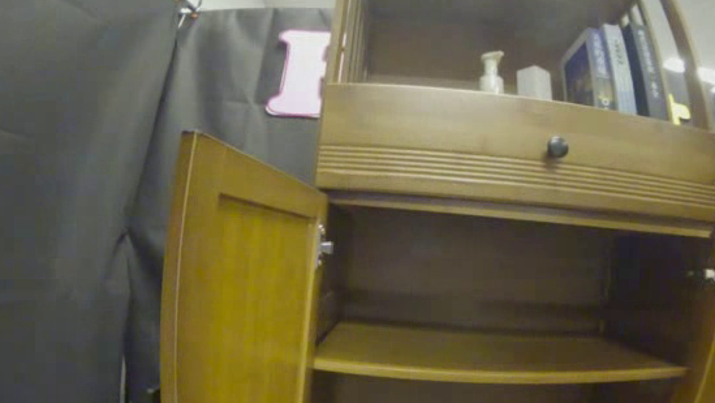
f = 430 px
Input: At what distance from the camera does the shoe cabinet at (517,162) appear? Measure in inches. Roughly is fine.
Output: around 14in
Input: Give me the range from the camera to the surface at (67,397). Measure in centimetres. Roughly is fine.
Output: around 78cm
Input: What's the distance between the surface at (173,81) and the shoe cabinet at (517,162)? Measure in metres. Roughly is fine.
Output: around 1.01m
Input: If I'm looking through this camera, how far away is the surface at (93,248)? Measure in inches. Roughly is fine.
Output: around 36in
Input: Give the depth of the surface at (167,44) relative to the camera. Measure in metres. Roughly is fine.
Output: around 1.07m
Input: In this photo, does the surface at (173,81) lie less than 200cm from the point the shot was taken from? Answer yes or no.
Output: yes
